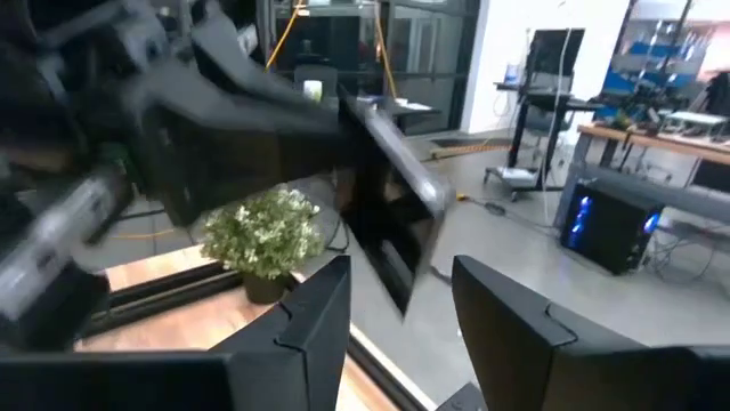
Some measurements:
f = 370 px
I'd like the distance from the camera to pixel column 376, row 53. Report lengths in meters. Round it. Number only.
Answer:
4.43
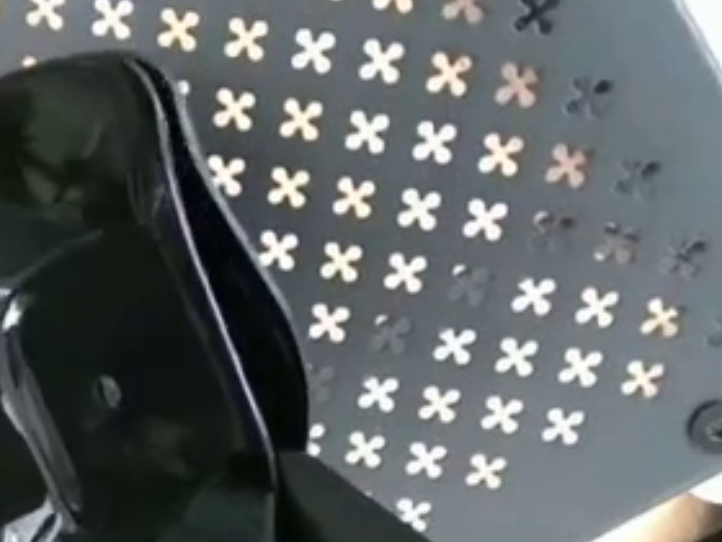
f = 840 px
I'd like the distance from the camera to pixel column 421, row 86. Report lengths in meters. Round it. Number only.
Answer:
0.14
